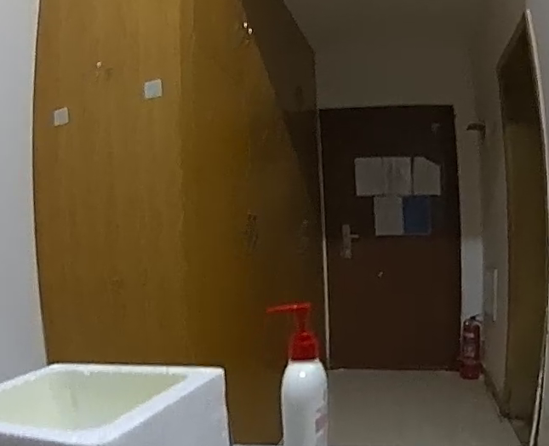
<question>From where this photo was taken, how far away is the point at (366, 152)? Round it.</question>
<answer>4.03 m.</answer>
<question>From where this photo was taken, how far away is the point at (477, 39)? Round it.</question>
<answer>3.40 m.</answer>
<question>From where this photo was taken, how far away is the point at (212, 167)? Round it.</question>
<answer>1.84 m.</answer>
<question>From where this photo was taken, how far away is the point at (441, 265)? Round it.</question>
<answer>3.84 m.</answer>
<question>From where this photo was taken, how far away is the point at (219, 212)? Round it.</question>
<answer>1.89 m.</answer>
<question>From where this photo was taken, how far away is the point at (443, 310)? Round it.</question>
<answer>3.82 m.</answer>
